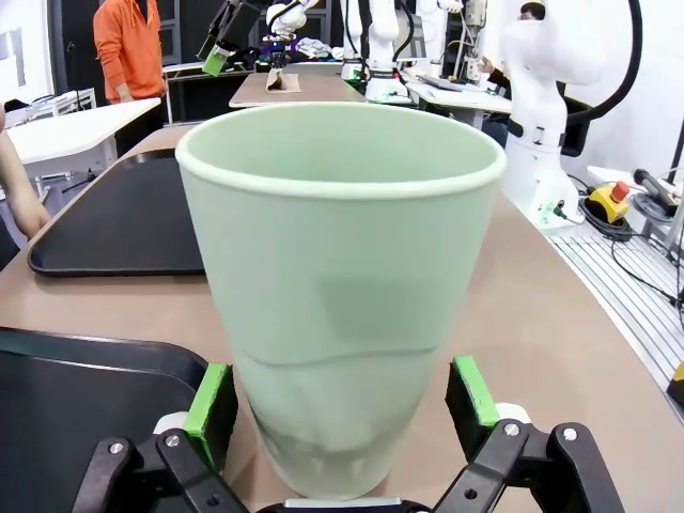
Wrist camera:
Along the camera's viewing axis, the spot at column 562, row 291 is 30.7 centimetres out.
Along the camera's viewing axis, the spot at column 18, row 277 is 29.6 centimetres out.
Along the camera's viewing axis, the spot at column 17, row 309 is 25.7 centimetres out.
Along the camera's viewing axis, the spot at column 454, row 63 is 397.6 centimetres out.
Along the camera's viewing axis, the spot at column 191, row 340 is 24.6 centimetres out.
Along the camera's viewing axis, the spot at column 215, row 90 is 374.3 centimetres out.
